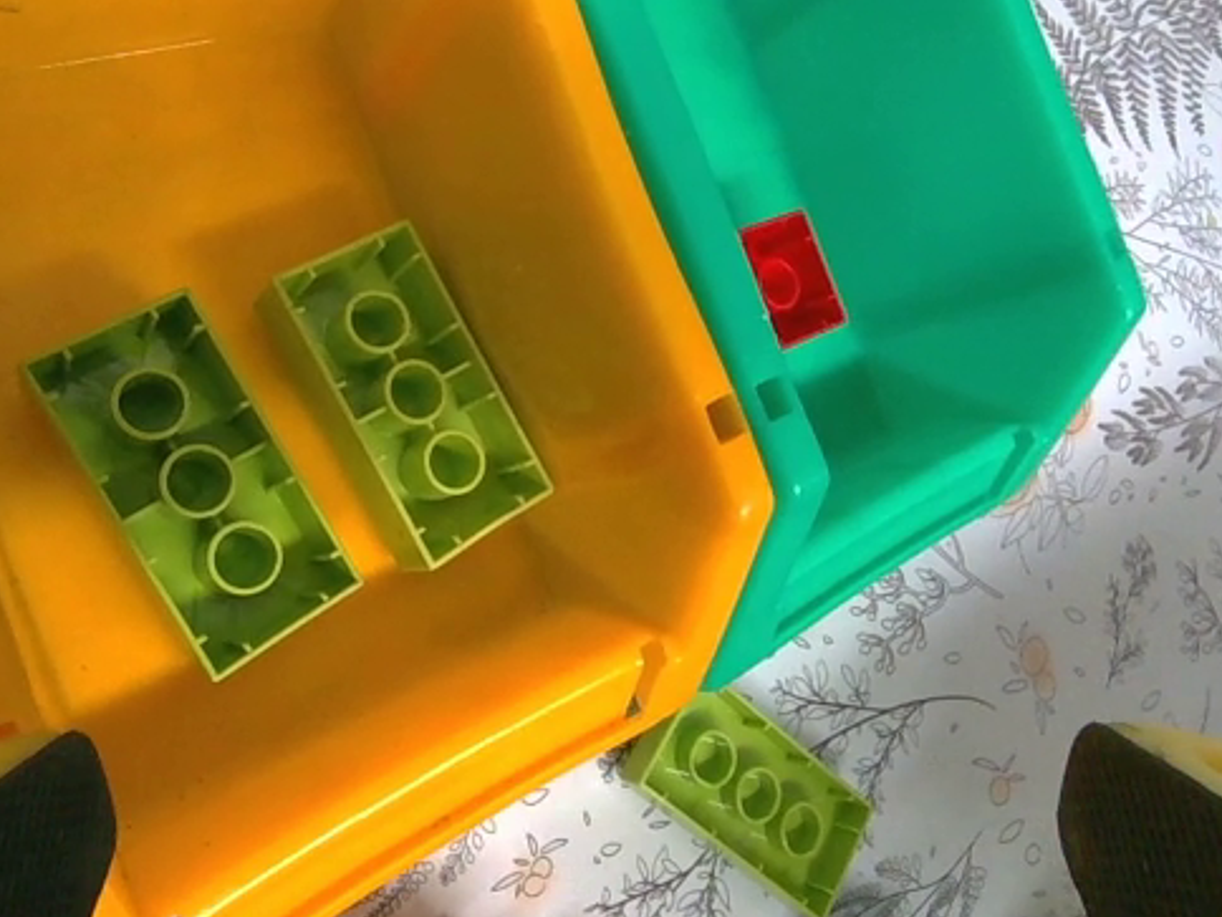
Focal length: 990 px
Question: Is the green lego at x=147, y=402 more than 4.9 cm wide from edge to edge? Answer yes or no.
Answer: No.

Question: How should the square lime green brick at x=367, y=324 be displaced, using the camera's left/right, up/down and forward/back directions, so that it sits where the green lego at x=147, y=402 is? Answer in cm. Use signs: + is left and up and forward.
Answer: +3.5, -1.6, -2.2

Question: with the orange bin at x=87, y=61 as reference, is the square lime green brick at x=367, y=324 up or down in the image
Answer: down

